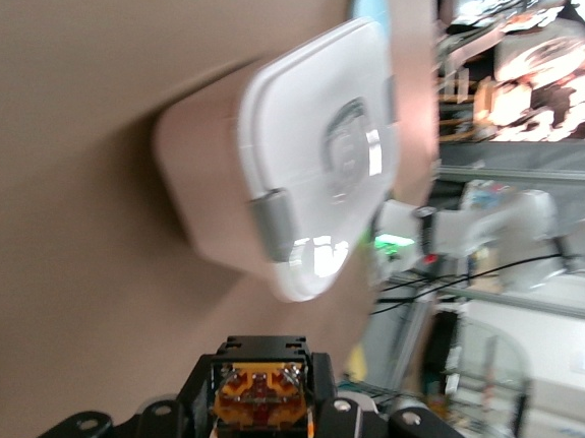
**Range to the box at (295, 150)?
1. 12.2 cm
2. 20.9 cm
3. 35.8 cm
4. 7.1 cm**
3

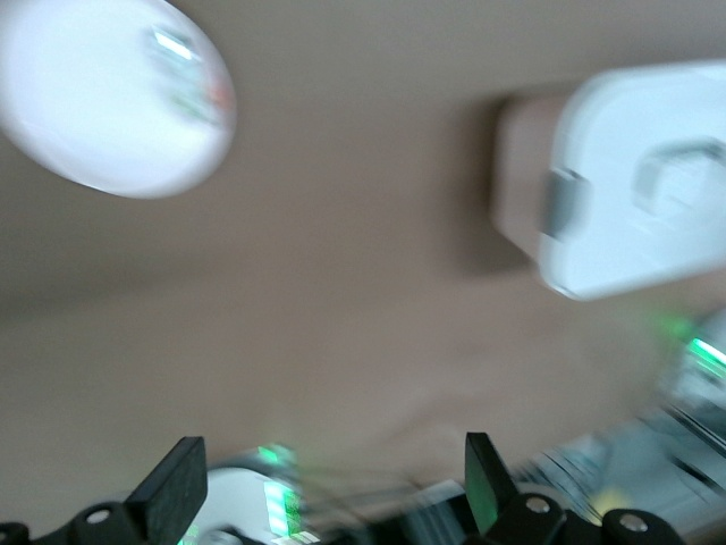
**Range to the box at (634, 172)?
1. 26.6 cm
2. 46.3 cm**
2

